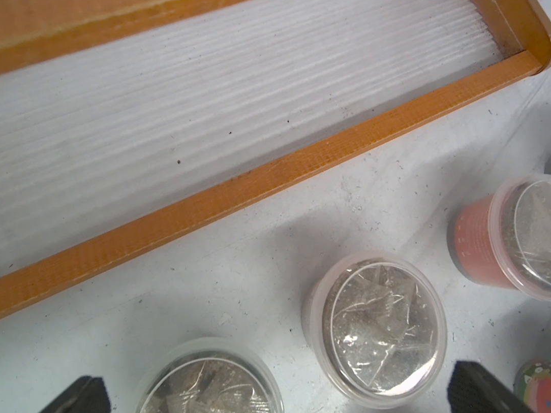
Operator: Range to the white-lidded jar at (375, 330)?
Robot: 0.192 m
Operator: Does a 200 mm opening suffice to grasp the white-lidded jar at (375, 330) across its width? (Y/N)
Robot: Y
